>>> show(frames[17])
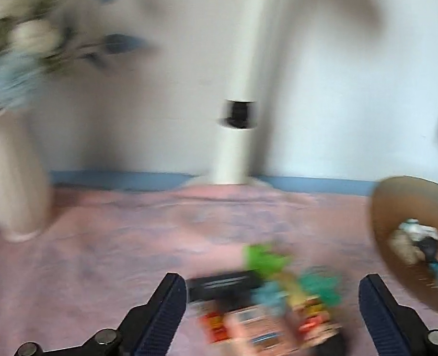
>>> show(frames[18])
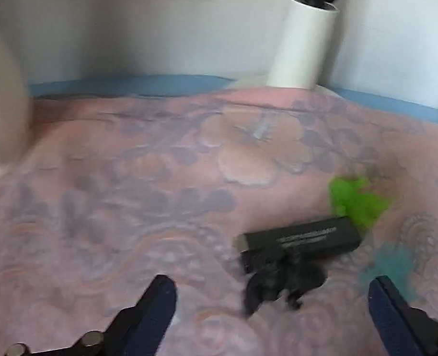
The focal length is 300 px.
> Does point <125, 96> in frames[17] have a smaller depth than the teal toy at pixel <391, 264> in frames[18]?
No.
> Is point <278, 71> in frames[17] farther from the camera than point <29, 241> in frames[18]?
Yes.
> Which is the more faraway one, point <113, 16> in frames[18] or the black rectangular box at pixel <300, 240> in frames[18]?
Point <113, 16> in frames[18].
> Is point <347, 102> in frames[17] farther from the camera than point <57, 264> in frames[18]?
Yes.
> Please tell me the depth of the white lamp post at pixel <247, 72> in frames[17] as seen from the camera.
31.7 cm.
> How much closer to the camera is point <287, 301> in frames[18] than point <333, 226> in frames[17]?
21.9 cm.
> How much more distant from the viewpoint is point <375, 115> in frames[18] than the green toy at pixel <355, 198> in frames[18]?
7.9 cm.
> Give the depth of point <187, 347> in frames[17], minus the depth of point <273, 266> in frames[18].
7.0 cm.
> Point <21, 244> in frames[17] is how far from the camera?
29.1 cm.
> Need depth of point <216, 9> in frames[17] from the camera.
33.9 cm.
